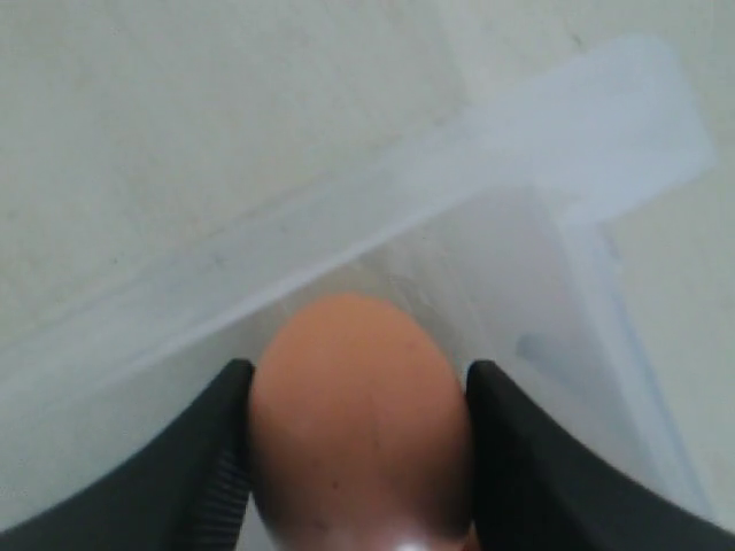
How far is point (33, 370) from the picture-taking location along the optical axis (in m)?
0.129

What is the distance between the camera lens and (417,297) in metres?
0.141

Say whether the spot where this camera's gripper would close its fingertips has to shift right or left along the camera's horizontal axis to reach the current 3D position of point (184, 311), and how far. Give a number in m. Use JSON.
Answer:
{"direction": "left", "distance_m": 0.042}

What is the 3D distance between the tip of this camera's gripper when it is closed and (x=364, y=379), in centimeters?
2.7

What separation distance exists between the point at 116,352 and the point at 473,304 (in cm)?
8.6

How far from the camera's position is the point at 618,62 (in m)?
0.146

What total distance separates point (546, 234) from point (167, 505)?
10.9cm

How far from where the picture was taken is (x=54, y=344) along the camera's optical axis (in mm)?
129

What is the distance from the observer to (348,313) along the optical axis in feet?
0.344

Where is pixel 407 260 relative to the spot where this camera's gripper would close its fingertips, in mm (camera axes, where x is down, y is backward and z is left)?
(-30, -20, -11)

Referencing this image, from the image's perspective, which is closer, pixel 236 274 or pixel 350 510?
pixel 350 510

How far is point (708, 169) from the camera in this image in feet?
0.493

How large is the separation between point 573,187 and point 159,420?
0.116m

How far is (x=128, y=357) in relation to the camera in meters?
0.132

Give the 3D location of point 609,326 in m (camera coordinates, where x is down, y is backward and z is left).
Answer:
(0.019, -0.148, -0.063)

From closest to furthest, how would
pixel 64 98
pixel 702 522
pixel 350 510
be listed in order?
pixel 702 522 < pixel 350 510 < pixel 64 98

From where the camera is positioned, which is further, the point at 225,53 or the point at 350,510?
the point at 225,53

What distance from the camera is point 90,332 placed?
5.14 inches

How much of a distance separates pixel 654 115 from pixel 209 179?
11.3cm

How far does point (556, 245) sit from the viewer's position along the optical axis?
0.145m

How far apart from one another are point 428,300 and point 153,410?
7.1 cm

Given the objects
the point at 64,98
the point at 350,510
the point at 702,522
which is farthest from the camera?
the point at 64,98

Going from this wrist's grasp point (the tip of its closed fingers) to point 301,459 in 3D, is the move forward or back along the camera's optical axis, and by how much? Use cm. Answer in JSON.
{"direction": "back", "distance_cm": 2.9}

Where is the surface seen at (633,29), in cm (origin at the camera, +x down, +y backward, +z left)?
(-5.7, -14.6, -6.8)

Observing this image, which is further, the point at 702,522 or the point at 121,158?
the point at 121,158

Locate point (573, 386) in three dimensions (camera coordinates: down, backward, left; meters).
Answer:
(0.035, -0.147, -0.054)

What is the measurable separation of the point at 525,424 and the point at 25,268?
0.111 meters
